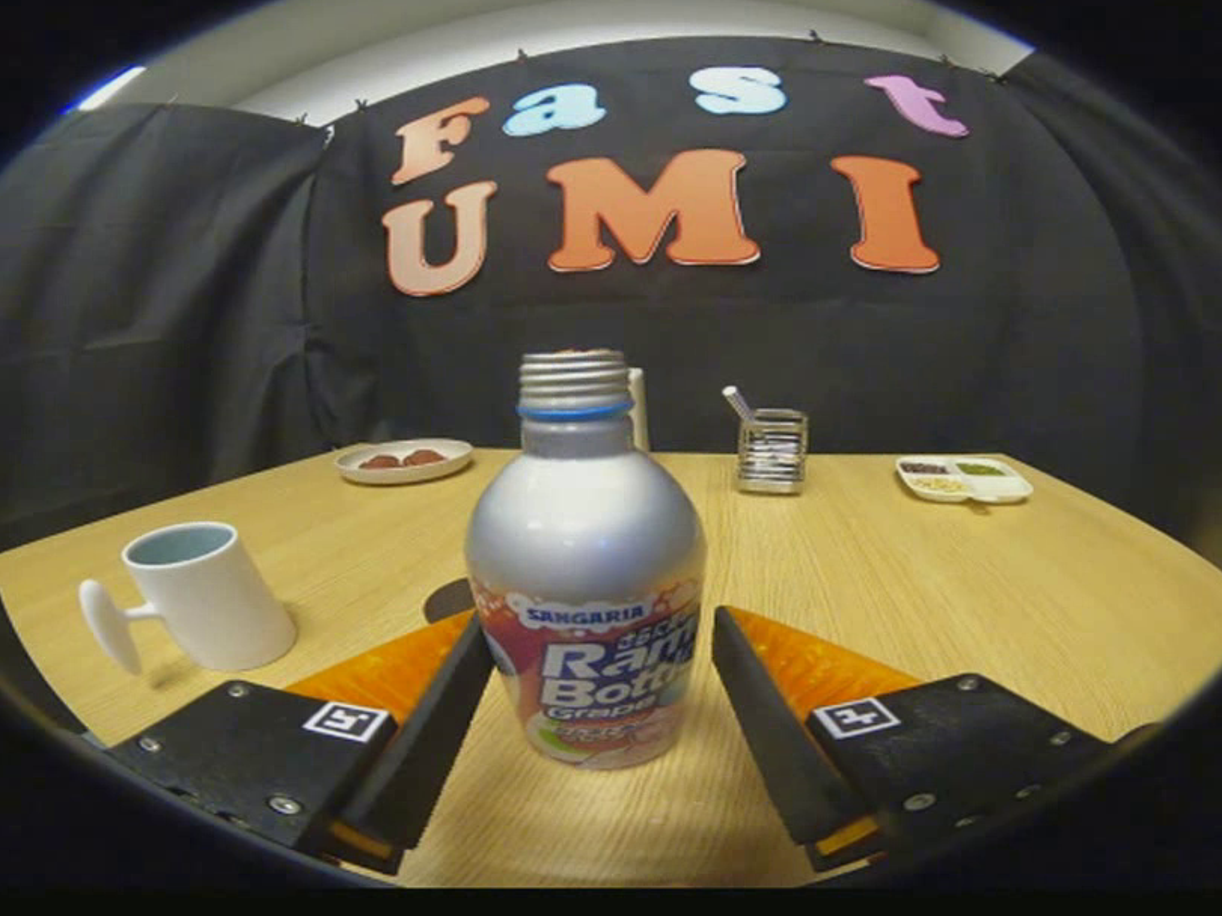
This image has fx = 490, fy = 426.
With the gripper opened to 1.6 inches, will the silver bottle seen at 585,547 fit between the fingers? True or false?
False

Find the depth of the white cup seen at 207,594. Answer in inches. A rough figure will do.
It's about 8 inches away.

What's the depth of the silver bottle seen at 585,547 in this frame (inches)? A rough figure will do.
5 inches.

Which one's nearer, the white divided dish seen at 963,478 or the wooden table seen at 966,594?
The nearer one is the wooden table.

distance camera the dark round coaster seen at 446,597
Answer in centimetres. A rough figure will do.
The camera is 33 centimetres from the dark round coaster seen at 446,597.

